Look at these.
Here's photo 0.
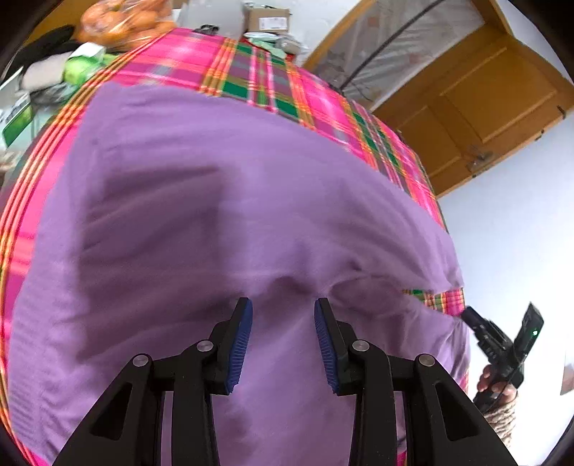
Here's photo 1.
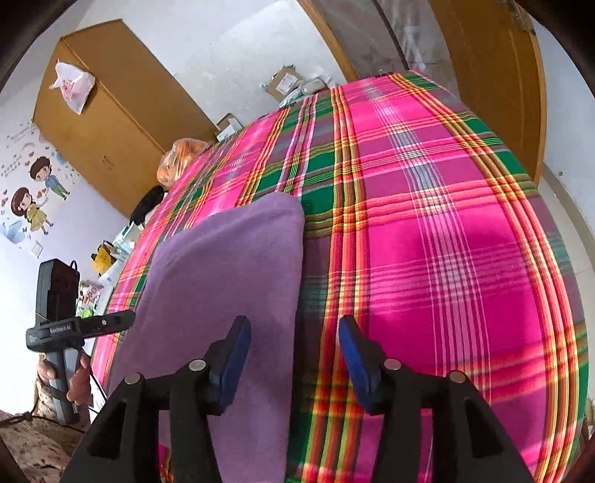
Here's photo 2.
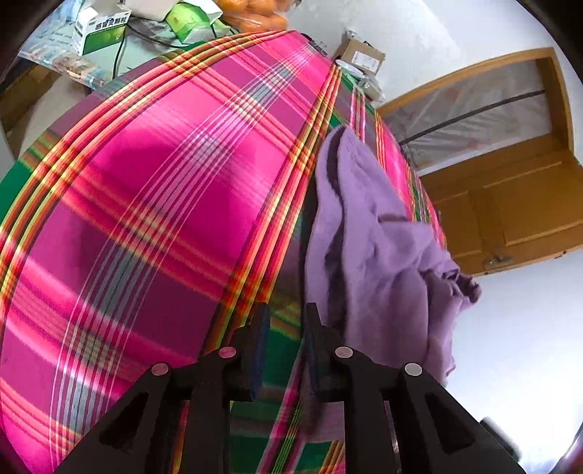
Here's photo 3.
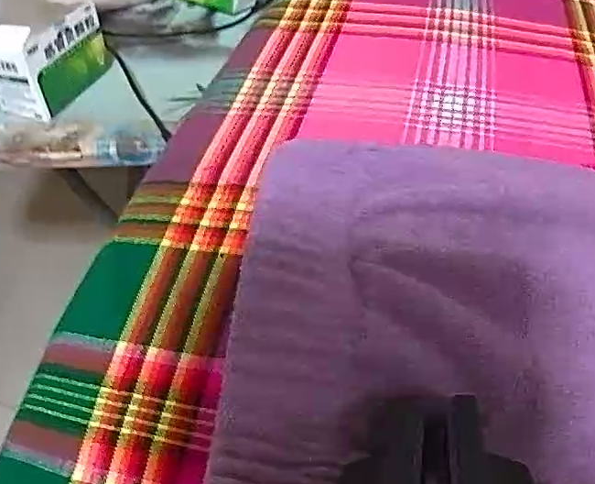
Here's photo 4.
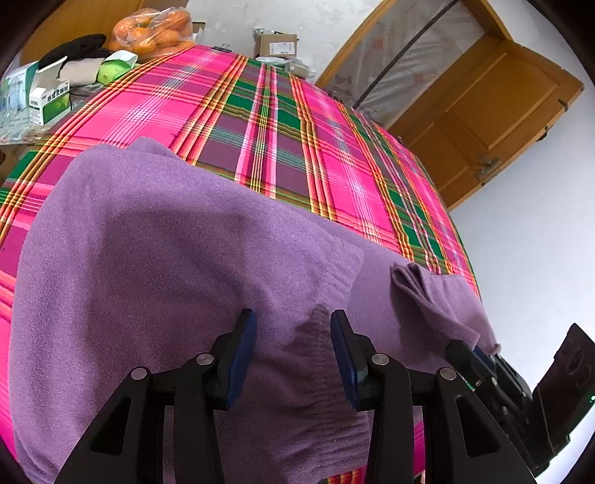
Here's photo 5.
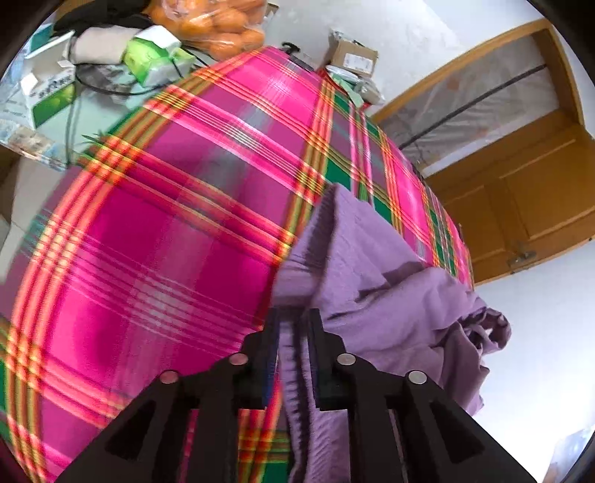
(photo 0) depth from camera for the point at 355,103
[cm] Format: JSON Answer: {"value_cm": 45.2}
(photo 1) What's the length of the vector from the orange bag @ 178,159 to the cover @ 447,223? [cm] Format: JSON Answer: {"value_cm": 100.7}
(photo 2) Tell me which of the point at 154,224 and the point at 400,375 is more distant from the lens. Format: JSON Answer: {"value": "point at 154,224"}
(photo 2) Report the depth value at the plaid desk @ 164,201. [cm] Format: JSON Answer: {"value_cm": 10.7}
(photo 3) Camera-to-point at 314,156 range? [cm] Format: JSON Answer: {"value_cm": 16.5}
